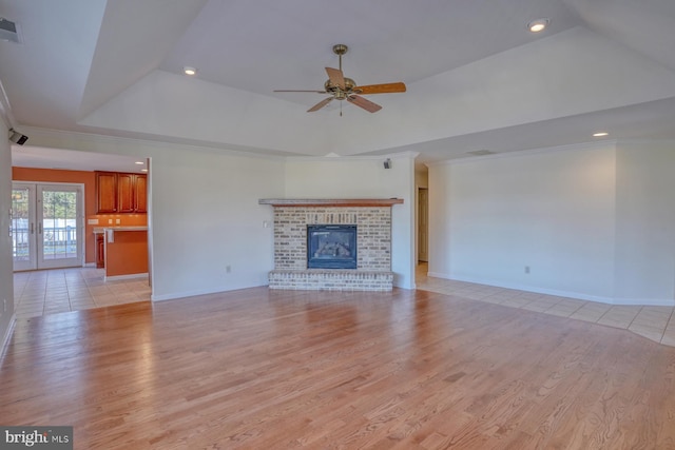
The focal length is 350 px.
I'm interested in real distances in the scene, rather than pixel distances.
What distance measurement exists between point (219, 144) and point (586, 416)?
211 inches

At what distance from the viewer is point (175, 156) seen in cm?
547

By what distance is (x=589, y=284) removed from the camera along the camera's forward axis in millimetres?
5375

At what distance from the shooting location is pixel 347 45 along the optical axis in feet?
11.6

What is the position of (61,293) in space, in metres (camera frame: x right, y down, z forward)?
(-4.64, 1.15, 5.93)

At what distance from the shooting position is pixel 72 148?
15.4 feet

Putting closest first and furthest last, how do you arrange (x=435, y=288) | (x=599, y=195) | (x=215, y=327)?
(x=215, y=327)
(x=599, y=195)
(x=435, y=288)

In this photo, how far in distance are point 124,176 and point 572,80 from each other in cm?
934

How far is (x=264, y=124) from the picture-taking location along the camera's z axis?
17.9 ft

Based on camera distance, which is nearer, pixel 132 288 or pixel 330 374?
pixel 330 374

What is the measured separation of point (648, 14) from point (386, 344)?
332cm

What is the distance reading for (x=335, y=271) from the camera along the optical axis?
621 centimetres

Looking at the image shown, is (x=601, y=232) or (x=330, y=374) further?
(x=601, y=232)

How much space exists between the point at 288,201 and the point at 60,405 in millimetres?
4309

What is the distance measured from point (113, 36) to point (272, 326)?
10.3ft

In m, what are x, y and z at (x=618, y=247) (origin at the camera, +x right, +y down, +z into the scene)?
(4.10, 0.32, 5.14)

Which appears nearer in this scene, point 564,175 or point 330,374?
point 330,374

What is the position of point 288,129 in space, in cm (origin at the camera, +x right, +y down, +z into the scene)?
(-80, -156, 572)

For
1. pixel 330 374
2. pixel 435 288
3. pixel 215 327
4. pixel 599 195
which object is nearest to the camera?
pixel 330 374

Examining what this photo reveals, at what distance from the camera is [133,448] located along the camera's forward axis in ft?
6.60

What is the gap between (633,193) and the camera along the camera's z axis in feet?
16.6

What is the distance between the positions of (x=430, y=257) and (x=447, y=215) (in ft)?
3.26

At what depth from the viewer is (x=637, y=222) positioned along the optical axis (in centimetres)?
509
